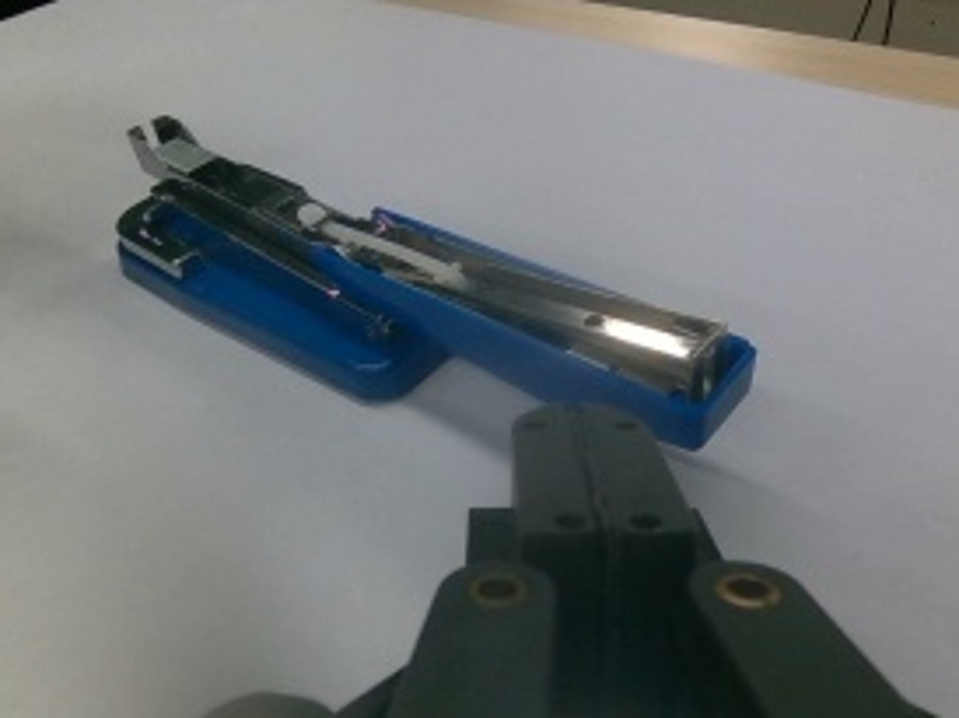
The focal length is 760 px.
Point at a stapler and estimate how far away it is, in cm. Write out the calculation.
Location: (365, 295)
Edges: (387, 398), (447, 237)
Span in pixels = √((447 - 387)² + (398 - 237)²) = 172 px
True span ≈ 4.4 cm
Depth = focal length · true span / span in pixels = 760 · 4.4 / 172 = 19.4 cm
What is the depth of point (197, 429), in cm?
20.2
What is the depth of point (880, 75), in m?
0.353
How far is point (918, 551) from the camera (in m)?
0.155
